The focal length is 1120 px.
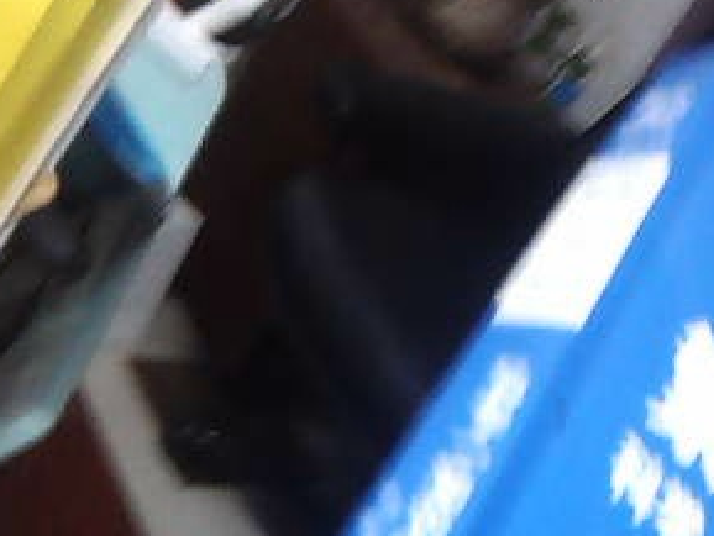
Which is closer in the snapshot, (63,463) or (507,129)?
(63,463)

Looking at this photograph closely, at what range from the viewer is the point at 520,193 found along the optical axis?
1.679 m

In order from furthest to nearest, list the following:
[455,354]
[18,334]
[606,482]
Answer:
[455,354] → [18,334] → [606,482]

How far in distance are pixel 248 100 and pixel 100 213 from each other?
4.815ft

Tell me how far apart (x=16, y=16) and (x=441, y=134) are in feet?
4.334

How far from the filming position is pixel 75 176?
0.371 m

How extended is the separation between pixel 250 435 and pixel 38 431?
1273 mm

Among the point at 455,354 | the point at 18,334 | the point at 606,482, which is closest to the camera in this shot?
the point at 606,482

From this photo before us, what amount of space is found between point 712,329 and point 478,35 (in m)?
1.747

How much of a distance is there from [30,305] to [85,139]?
88 millimetres

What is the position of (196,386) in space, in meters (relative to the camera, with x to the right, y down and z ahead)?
(-0.265, 0.195, 1.832)

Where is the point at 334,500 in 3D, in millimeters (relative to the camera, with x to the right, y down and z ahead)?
(-34, 359, 1709)

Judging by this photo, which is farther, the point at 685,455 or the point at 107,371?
the point at 107,371

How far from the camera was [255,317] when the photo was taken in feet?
5.766

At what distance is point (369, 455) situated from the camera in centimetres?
122.6

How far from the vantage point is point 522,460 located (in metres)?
0.130

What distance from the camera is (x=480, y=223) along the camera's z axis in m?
1.644

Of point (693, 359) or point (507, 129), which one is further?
point (507, 129)

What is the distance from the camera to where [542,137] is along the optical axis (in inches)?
64.60

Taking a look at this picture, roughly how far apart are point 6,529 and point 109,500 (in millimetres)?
53

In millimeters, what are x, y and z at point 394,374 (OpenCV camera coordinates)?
(41, 116, 1219)

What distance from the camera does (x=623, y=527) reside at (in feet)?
0.458

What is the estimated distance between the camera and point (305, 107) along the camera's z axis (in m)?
1.735
